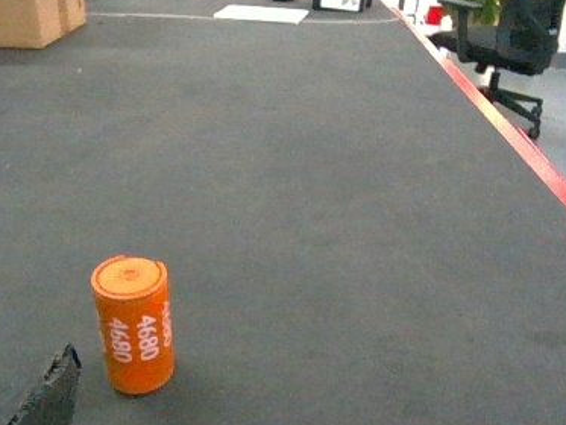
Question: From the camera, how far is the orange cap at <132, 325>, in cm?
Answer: 35.9 cm.

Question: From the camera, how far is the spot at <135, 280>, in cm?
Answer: 36.5 cm.

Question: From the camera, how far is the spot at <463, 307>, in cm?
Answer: 49.6 cm.

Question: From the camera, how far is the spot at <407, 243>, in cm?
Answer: 58.1 cm.

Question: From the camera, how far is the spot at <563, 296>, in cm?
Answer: 51.6 cm.

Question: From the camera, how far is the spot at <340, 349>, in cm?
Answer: 44.0 cm.

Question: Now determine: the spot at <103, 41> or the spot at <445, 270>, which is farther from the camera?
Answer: The spot at <103, 41>.

